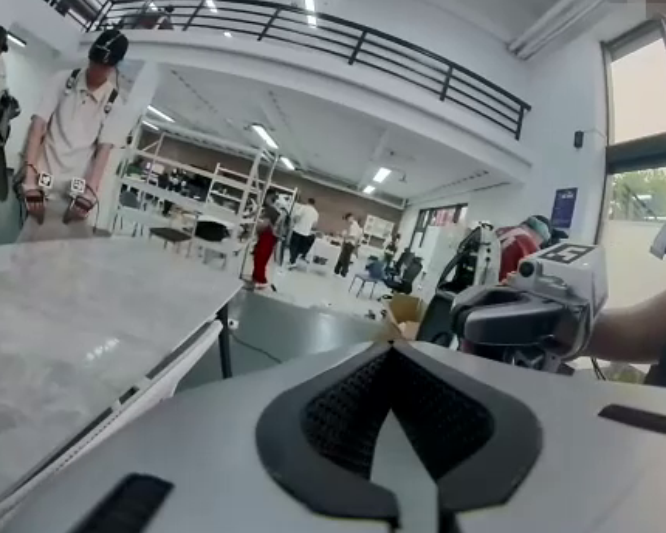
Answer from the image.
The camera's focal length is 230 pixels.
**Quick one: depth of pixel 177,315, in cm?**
60.0

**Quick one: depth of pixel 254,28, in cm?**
223.6

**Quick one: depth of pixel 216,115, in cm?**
450.2

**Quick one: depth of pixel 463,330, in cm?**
16.8

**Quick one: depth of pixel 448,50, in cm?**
220.2

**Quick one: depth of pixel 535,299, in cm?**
17.6

